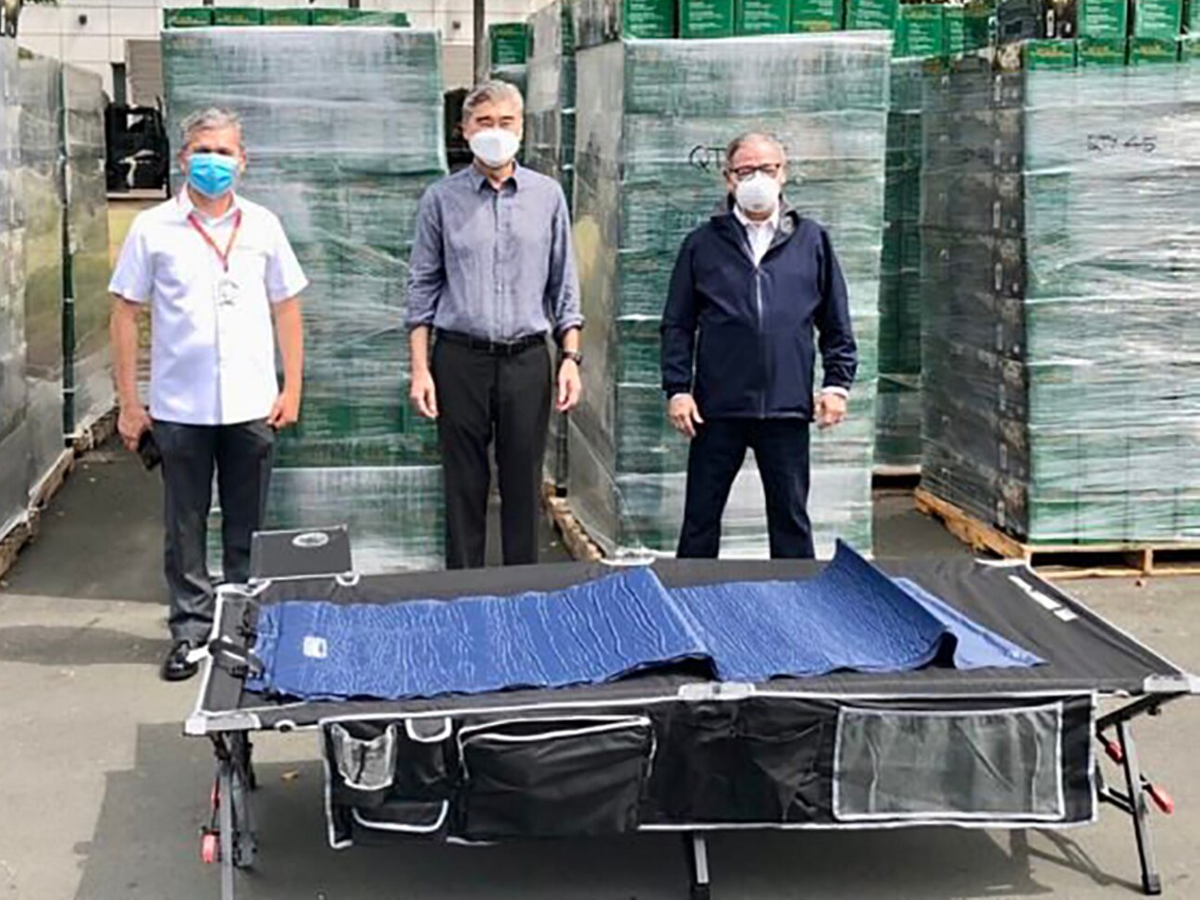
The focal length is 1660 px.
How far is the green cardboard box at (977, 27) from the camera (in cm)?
825.8
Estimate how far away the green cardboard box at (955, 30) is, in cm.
858.6
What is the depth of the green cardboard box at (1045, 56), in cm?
666.4
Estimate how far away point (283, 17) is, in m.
7.004
